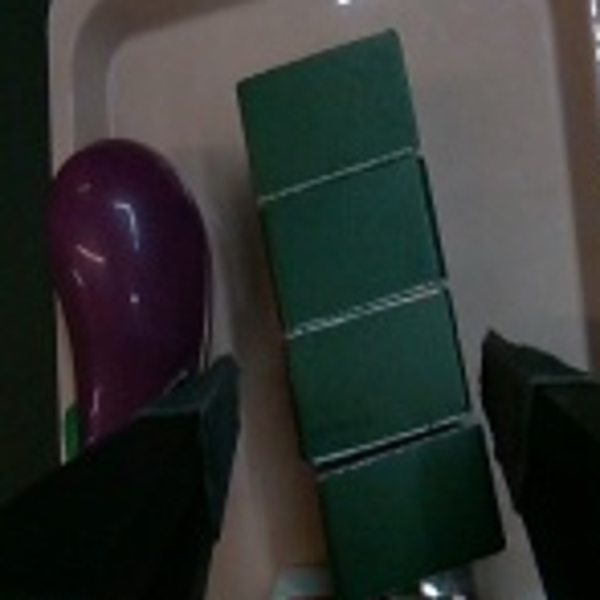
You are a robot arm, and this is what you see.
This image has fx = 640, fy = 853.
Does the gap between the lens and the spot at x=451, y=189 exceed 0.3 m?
No
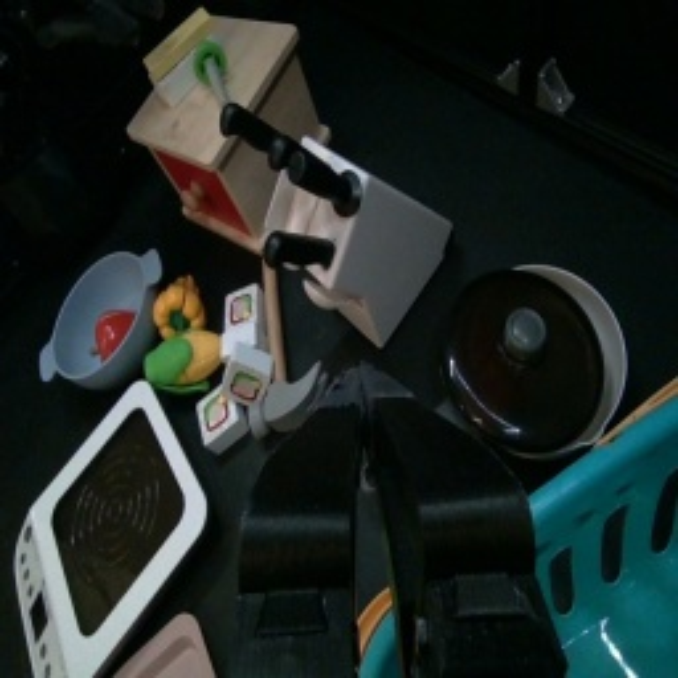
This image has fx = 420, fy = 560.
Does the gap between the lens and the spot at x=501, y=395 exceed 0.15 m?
Yes
